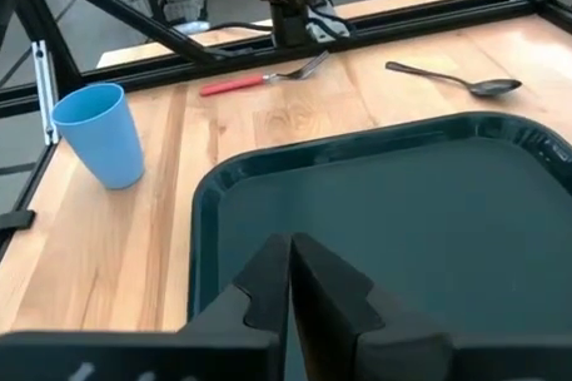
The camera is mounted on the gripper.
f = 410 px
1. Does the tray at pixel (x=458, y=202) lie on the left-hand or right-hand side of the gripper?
right
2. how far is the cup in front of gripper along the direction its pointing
About 29 cm.
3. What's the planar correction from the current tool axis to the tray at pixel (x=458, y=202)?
Shift 18 cm right and 9 cm down.
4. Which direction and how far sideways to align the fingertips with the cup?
16 cm left or so.
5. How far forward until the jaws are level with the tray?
That'd be 23 cm.
